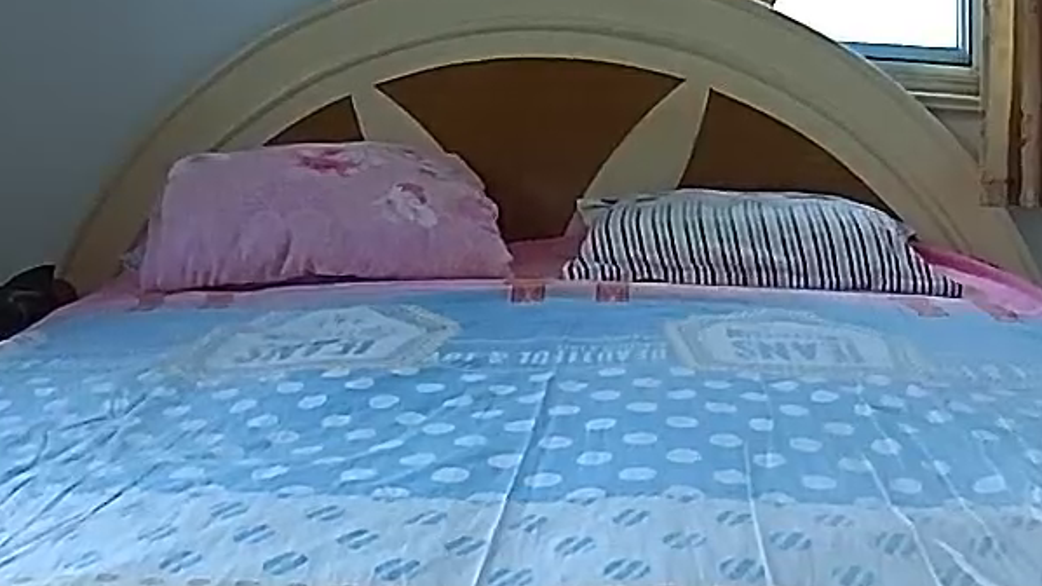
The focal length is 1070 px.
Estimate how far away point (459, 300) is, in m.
1.493
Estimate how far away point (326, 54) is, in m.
1.931
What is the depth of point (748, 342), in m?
1.284
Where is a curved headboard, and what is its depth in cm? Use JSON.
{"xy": [570, 82], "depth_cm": 191.7}
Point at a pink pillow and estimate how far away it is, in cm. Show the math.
Location: (290, 208)
Edge pixels: (151, 221), (494, 207)
Span in the image = √((494 - 151)² + (221 - 207)²) = 343 px
Actual span ≈ 55.7 cm
Distance = focal length × actual span / span in the image = 1070 × 55.7 / 343 = 173.8 cm
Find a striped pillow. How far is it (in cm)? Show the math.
Location: (783, 241)
Edge pixels: (586, 232), (913, 247)
Span in the image = √((913 - 586)² + (247 - 232)²) = 327 px
Actual span ≈ 53.3 cm
Distance = focal length × actual span / span in the image = 1070 × 53.3 / 327 = 174.4 cm
